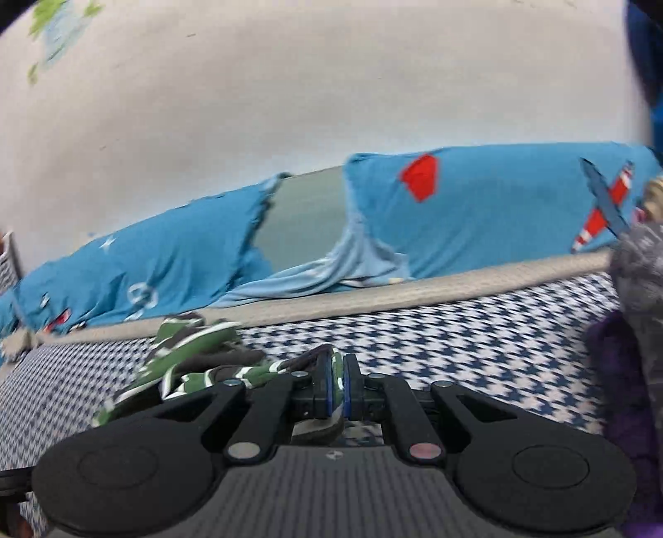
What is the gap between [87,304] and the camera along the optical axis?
0.486m

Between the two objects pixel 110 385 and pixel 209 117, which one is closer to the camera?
pixel 110 385

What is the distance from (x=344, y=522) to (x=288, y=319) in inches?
13.91

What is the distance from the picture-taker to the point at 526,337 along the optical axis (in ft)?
0.869

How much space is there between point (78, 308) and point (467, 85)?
2.713 ft

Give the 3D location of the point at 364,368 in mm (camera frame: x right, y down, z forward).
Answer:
(30, 77, 293)

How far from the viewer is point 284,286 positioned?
39.5cm

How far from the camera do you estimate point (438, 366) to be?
270 millimetres

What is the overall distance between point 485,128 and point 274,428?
46.6 cm

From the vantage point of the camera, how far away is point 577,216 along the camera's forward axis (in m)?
0.324

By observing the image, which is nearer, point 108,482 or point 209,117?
point 108,482

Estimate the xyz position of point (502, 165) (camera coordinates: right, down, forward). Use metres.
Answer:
(0.221, -0.161, 0.338)

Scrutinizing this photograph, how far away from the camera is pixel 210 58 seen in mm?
363

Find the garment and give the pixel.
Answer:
(187, 363)

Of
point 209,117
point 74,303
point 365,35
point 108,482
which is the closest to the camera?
point 108,482

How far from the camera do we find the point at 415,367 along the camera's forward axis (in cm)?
27.7

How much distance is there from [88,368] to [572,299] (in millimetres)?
723

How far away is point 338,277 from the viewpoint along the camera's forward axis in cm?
38.2
